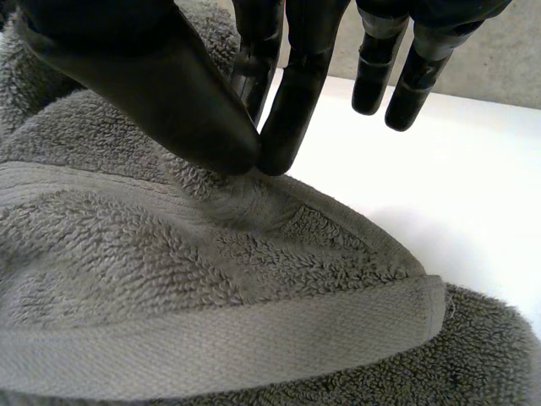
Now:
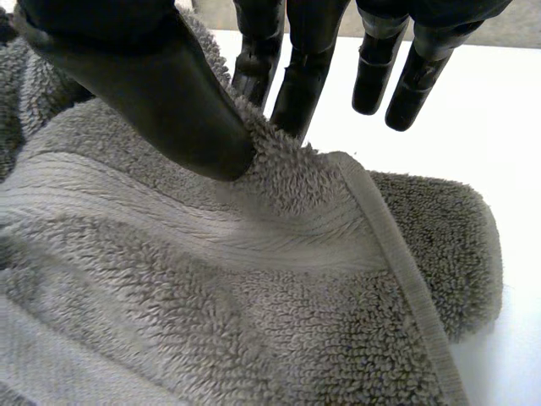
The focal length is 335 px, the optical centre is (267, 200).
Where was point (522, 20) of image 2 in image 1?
[532, 82]
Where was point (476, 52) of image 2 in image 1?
[485, 109]
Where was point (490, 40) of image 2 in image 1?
[500, 97]
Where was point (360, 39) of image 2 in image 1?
hidden
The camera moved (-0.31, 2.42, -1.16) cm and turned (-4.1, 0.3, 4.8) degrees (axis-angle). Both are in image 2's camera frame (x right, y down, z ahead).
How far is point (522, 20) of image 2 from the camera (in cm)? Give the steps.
Match in image 1: (532, 82)
Lens distortion: small
Corrected for the turn = (532, 82) rotated by (4.1, -0.3, -4.8) degrees = (525, 32)
Parallax in y = 32 - 20 = 12 px
Pixels from centre = 32 - 200 = -168 px
Depth = (focal length · move down - pixels from centre · move ahead) / parallax = (335 · 2.42 - (-168) · (-1.16)) / 12 = (810.7 - 194.88) / 12 = 615.82 / 12 = 51.3 cm
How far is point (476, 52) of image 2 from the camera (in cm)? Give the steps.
Match in image 1: (485, 109)
Lens distortion: small
Corrected for the turn = (485, 109) rotated by (4.1, -0.3, -4.8) degrees = (478, 65)
Parallax in y = 65 - 52 = 13 px
Pixels from centre = 65 - 200 = -135 px
Depth = (focal length · move down - pixels from centre · move ahead) / parallax = (335 · 2.42 - (-135) · (-1.16)) / 13 = (810.7 - 156.6) / 13 = 654.1 / 13 = 50.3 cm
